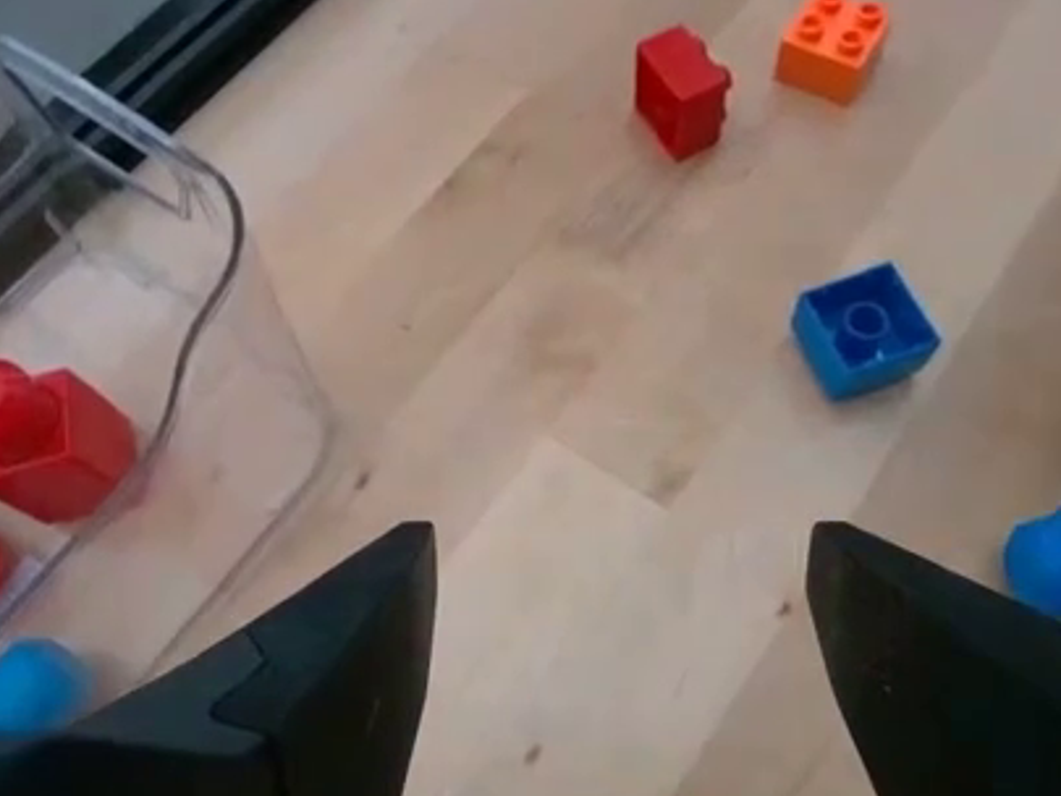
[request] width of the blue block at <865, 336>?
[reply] 3.6 centimeters
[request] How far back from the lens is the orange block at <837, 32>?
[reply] 31.2 centimeters
